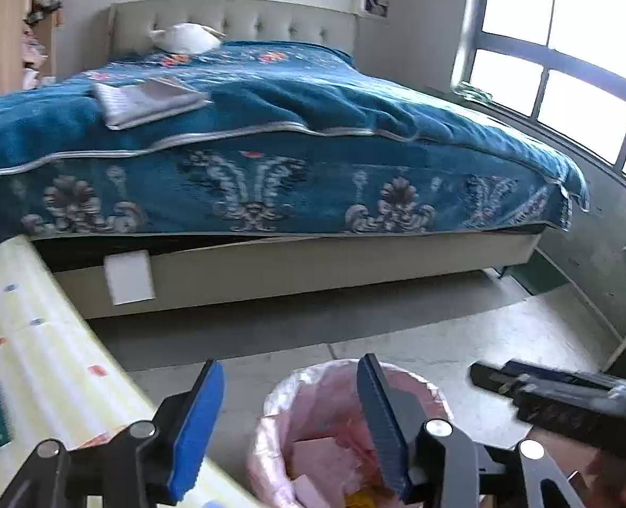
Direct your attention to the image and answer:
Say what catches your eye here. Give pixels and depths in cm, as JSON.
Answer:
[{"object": "blue blanket", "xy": [248, 141], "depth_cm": 46.6}, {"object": "yellow striped cloth", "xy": [39, 355], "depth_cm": 19.5}, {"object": "pink liner", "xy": [291, 397], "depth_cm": 38.2}]

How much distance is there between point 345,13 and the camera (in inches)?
80.75

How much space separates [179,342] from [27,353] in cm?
54.5

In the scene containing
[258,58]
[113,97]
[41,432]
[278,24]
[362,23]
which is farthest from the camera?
[362,23]

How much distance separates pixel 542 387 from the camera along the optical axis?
13.7 centimetres

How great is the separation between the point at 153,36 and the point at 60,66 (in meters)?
0.788

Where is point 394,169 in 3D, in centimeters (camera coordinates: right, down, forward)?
(15.1, -15.8, 58.6)

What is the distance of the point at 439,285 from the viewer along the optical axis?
3.574 feet

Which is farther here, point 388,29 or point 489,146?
point 388,29

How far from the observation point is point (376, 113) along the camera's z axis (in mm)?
518

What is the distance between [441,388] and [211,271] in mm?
608

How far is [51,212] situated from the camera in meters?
0.397

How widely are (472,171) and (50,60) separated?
243.9 centimetres

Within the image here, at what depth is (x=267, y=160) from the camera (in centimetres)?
49.4

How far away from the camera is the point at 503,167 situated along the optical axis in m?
0.682

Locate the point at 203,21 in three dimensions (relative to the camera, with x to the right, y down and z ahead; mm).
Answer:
(-674, -1567, 1706)

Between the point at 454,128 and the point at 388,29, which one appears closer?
the point at 454,128

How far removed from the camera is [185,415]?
0.248 ft
